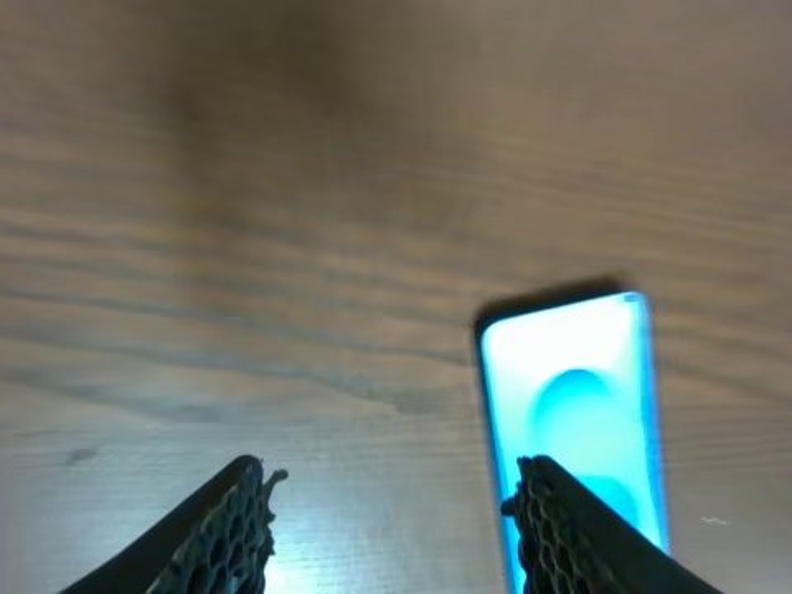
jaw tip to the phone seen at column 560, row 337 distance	14.2 cm
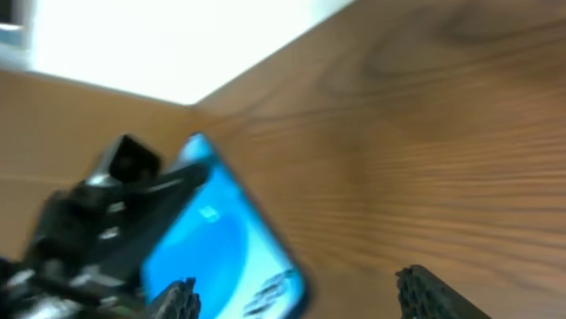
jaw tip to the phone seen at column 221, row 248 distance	8.5 cm
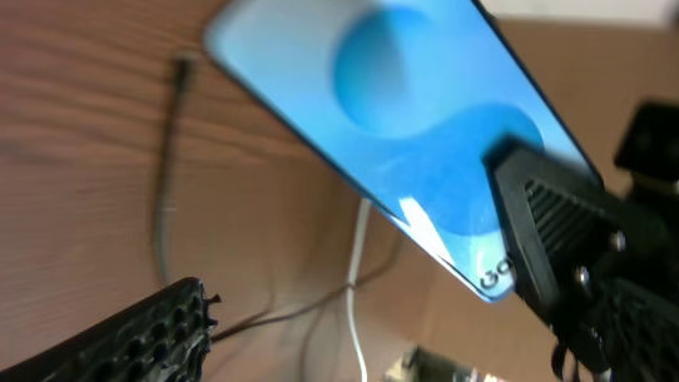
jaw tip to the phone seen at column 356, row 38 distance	8.0 cm
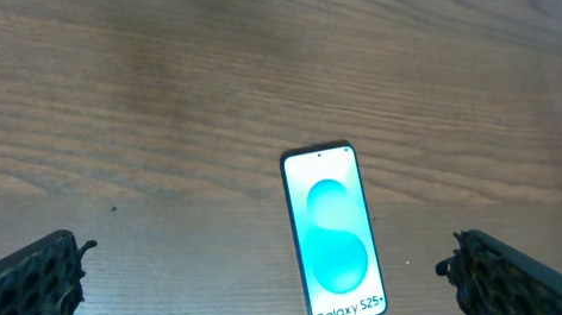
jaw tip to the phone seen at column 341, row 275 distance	27.9 cm
